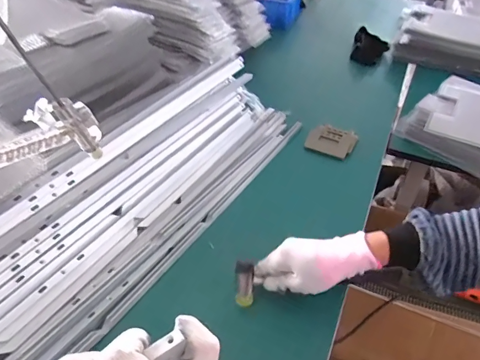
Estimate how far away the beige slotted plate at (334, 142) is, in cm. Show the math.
Edge pixels: (309, 133), (354, 147)
Physical span ≈ 9.7 cm
Span in pixels = √((354 − 309)² + (147 − 133)²) = 47 px
Focal length ≈ 350 px
Depth = focal length × physical span ÷ span in pixels = 350 × 9.7 ÷ 47 = 72.2 cm
